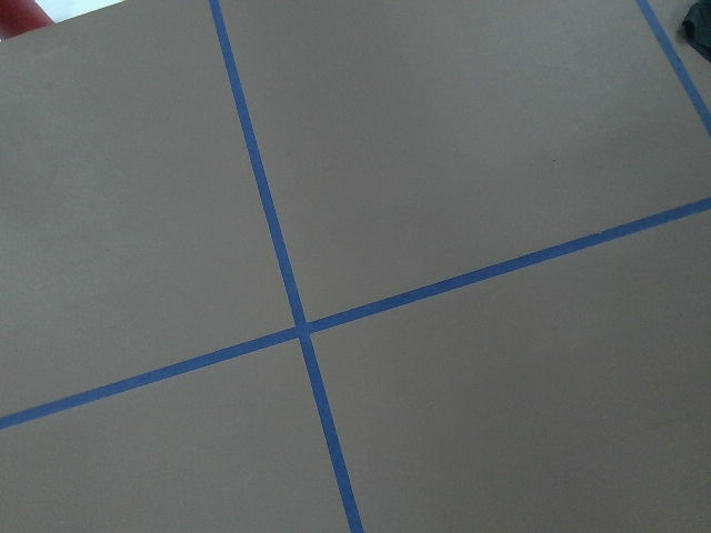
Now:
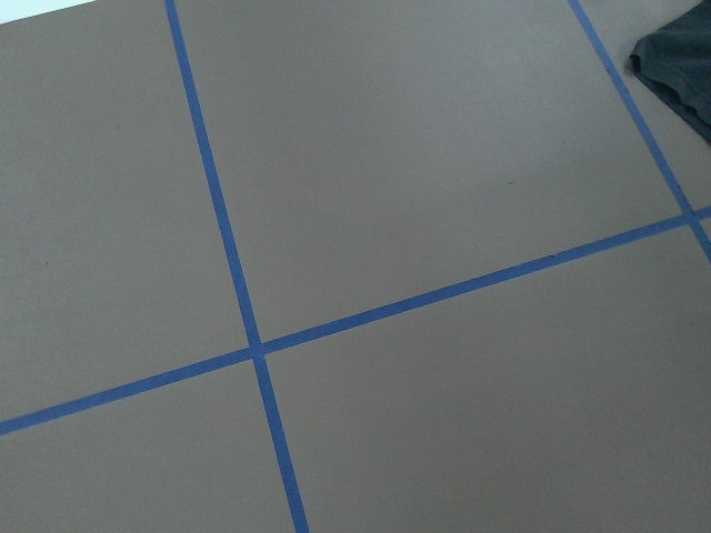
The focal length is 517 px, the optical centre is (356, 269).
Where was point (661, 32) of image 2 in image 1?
out of view
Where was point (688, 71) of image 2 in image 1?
out of view
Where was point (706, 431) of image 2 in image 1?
out of view
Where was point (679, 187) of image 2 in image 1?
out of view
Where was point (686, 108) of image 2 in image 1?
out of view
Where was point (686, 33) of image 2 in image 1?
out of view
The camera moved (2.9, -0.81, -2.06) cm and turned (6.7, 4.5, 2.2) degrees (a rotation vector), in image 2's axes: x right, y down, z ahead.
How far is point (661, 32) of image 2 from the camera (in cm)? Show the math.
Same point in image 1: out of view, so can't triangulate
Depth by eye ≈ 51.3 cm
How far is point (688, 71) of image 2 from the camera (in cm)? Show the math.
Same point in image 1: out of view, so can't triangulate
Depth by eye ≈ 50.4 cm
